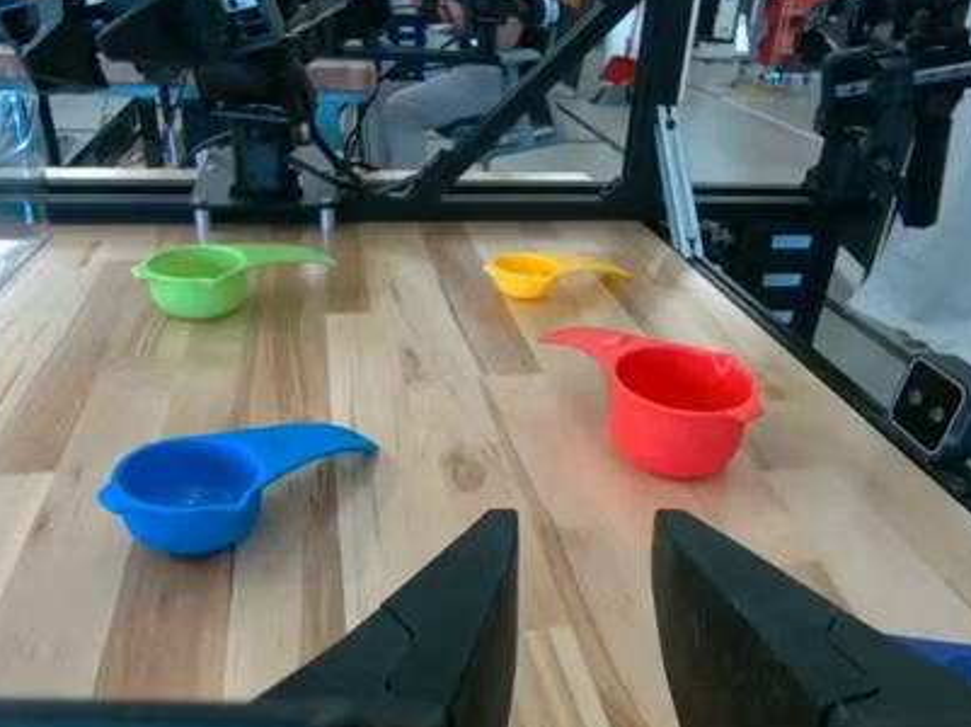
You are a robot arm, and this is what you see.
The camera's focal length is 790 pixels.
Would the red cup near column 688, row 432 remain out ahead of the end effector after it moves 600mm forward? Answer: no
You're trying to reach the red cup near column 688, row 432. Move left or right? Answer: right
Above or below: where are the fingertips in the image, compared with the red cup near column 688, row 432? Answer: below
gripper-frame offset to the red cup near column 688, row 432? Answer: 70mm to the right / 87mm down / 265mm forward
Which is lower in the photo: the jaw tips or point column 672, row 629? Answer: point column 672, row 629
